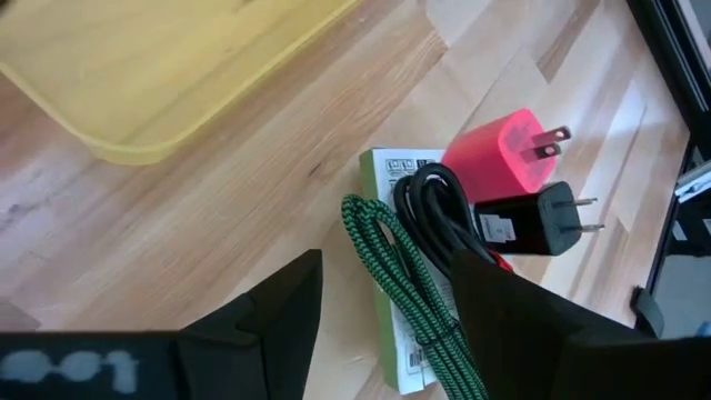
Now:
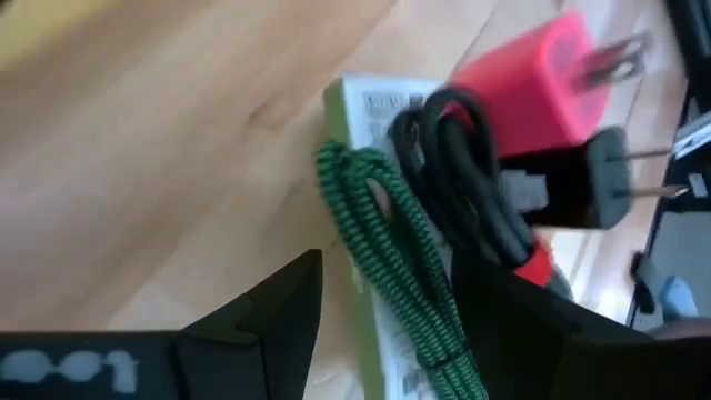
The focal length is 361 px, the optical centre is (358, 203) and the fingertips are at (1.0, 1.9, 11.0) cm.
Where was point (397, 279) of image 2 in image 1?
[398, 285]
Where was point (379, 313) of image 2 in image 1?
[394, 305]
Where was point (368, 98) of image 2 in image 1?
[388, 163]
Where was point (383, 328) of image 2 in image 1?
[395, 318]
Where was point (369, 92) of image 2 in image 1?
[389, 159]
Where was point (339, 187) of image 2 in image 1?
[355, 224]
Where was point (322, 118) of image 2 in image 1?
[358, 173]
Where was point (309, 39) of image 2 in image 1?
[351, 119]
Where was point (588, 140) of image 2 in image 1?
[538, 192]
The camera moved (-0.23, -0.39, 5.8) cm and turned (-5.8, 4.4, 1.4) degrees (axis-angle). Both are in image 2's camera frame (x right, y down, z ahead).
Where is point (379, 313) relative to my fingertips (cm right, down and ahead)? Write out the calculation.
Same point in image 1: (394, 305)
Lens distortion: small
Corrected for the turn = (394, 305) rotated by (5.8, -4.4, -1.4) degrees = (368, 266)
Shift in y = 266 − 313 = -47 px
Pixels from centre = 266 − 203 = 63 px
Depth = (focal length × move down − pixels from centre × move ahead) ÷ shift = (361 × (-0.39) − 63 × 5.8) ÷ (-47) = (-140.79 − 365.4) ÷ (-47) = -506.19 ÷ (-47) = 10.8 cm
Right of the camera = (x − centre x) × depth ÷ focal length = (379 − 358) × 10.8 ÷ 361 = 0.6 cm
Down from the camera = (y − centre y) × depth ÷ focal length = (313 − 203) × 10.8 ÷ 361 = 3.3 cm
Offset = (right, down, depth) − fingertips = (0.6, 3.3, 10.8) − (1.0, 1.9, 11.0) = (-0.4, 1.4, -0.2) cm
If I closed now, would that point be between the fingertips? maybe
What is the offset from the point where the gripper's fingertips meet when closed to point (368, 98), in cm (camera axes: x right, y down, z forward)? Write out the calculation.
Same point in image 1: (388, 163)
Lens distortion: small
Corrected for the turn = (388, 163) rotated by (5.8, -4.4, -1.4) degrees = (359, 125)
Shift in y = 125 − 98 = 27 px
Pixels from centre = 125 − 203 = -78 px
Depth = (focal length × move down − pixels from centre × move ahead) ÷ shift = (361 × (-0.39) − (-78) × 5.8) ÷ 27 = (-140.79 − (-452.4)) ÷ 27 = 311.61 ÷ 27 = 11.5 cm
Right of the camera = (x − centre x) × depth ÷ focal length = (368 − 358) × 11.5 ÷ 361 = 0.3 cm
Down from the camera = (y − centre y) × depth ÷ focal length = (98 − 203) × 11.5 ÷ 361 = -3.3 cm
Offset = (right, down, depth) − fingertips = (0.3, -3.3, 11.5) − (1.0, 1.9, 11.0) = (-0.7, -5.2, 0.5) cm
If I closed now, would that point be between the fingertips? no
